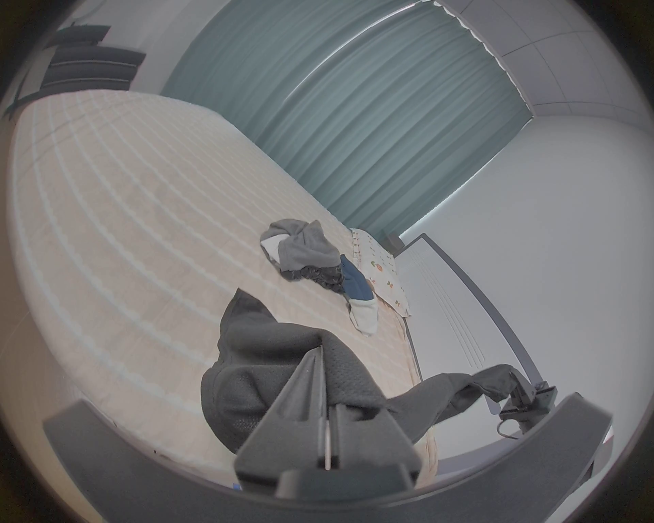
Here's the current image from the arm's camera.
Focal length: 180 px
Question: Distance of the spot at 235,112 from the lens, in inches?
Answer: 50.0

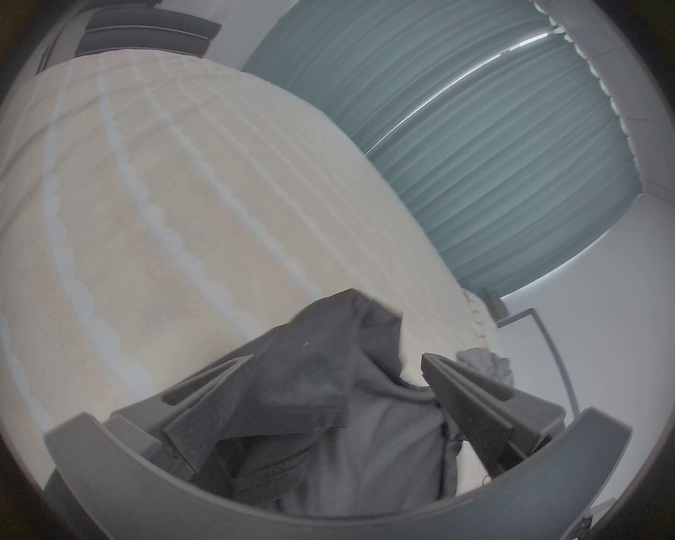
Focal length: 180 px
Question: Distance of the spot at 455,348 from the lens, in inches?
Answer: 17.1

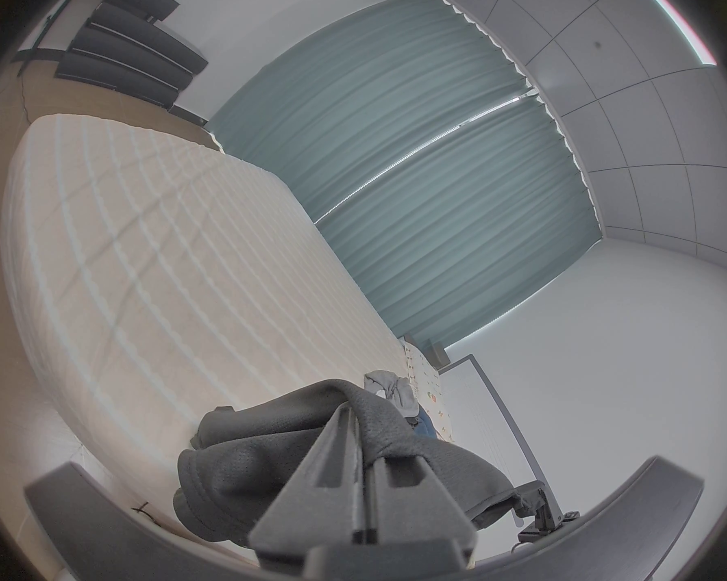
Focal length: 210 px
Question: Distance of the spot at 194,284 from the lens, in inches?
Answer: 14.0

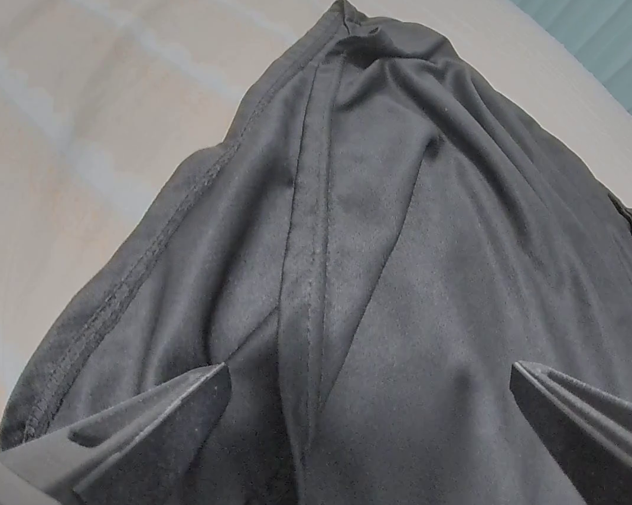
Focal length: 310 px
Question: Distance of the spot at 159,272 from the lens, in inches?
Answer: 4.1

